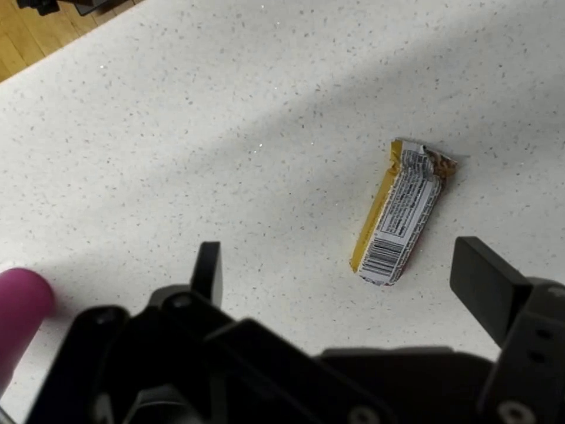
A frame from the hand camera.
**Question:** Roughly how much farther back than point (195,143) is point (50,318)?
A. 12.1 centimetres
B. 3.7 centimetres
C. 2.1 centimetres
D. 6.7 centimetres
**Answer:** D

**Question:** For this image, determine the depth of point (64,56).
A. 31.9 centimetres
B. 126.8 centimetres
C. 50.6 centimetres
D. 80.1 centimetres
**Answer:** A

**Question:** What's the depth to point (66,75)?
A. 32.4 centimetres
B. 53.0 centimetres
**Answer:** A

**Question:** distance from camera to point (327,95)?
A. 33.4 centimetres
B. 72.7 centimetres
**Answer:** A

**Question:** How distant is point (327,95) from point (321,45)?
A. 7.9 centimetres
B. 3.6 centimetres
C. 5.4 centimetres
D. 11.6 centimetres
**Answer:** B

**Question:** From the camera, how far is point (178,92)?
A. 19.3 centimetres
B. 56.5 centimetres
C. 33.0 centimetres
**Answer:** C

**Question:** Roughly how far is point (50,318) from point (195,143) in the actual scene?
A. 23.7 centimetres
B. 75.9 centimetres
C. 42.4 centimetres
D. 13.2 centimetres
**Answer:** A

